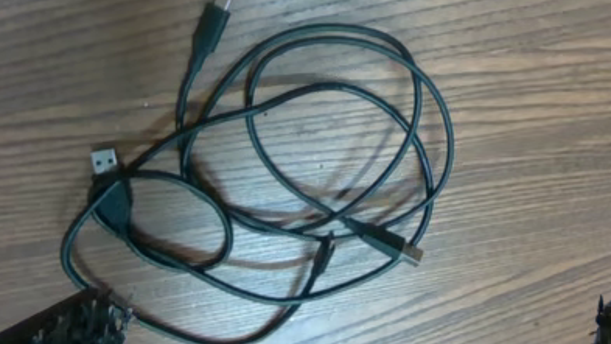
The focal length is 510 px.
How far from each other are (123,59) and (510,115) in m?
0.225

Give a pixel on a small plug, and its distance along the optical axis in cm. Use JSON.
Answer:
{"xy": [221, 8], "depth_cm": 25.5}

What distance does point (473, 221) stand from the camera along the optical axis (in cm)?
33.2

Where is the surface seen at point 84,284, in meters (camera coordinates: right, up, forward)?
(-0.124, -0.063, 0.307)

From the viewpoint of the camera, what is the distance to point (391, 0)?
0.876 ft

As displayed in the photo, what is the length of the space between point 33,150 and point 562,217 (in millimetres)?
329

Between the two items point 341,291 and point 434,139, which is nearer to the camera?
point 434,139

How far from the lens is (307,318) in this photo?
1.133 ft

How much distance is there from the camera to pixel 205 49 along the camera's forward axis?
260 millimetres

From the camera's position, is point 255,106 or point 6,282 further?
point 6,282

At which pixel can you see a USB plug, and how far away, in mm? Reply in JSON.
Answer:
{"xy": [104, 159], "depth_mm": 280}

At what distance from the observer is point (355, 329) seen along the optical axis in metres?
0.355

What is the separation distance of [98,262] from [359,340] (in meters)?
0.177

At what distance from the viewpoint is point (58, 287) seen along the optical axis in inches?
12.30

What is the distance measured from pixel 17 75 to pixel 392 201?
0.214m

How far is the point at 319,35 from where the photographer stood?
27.0cm

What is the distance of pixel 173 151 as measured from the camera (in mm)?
287

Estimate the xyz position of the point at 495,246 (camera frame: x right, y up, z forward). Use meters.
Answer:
(0.132, -0.052, 0.342)
